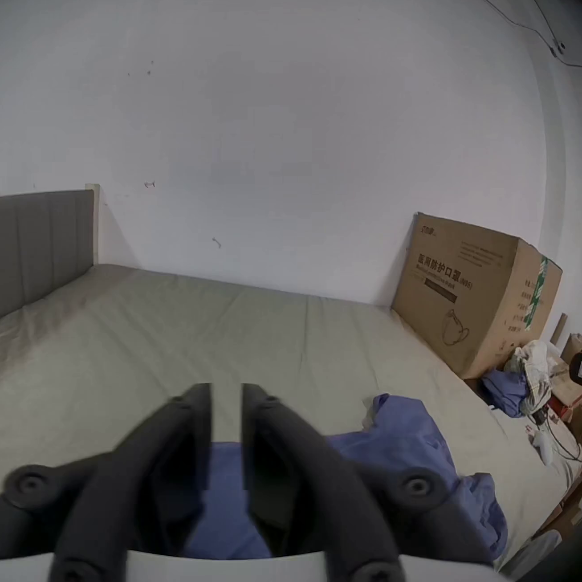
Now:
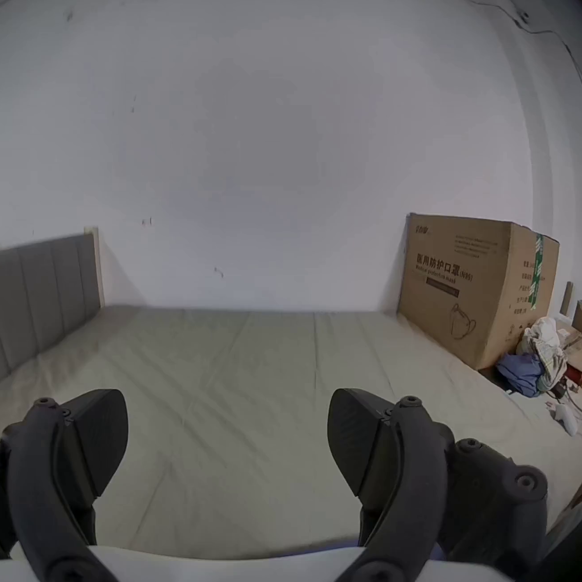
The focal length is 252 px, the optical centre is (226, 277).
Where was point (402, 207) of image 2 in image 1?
[409, 208]
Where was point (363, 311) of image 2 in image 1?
[356, 302]
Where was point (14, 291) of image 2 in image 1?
[6, 239]
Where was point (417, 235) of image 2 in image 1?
[422, 235]
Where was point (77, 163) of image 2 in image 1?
[86, 118]
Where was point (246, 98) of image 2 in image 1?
[267, 72]
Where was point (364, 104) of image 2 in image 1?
[387, 95]
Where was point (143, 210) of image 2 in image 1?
[147, 171]
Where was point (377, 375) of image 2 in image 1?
[364, 366]
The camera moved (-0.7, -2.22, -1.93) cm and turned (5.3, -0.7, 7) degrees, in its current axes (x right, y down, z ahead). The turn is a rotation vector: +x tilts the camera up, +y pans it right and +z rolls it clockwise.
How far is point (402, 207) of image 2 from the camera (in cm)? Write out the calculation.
In image 1: (409, 208)
Lens distortion: too large to triangulate
Depth by eye ≈ 101.4 cm
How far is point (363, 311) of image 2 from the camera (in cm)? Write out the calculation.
In image 1: (356, 302)
Lens distortion: too large to triangulate
Depth by eye ≈ 112.1 cm
